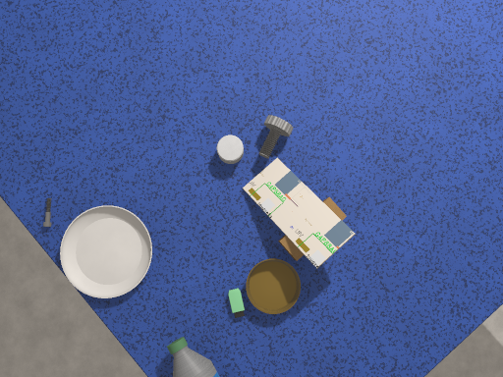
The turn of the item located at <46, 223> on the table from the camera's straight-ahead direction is 3°.
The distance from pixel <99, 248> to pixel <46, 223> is 9.7 centimetres.
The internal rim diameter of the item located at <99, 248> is 14.8 centimetres.
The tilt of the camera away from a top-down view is 6°.
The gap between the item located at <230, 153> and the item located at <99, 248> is 16.8 centimetres.
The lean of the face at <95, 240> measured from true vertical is 90°.
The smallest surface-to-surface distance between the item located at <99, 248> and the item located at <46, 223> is 3.2 centimetres.
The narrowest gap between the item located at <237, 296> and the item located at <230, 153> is 21.0 centimetres.
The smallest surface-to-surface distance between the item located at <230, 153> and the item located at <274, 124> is 2.6 centimetres.
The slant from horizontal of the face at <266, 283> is 0°.
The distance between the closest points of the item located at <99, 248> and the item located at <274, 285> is 16.0 centimetres.
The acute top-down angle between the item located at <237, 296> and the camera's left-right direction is 77°.
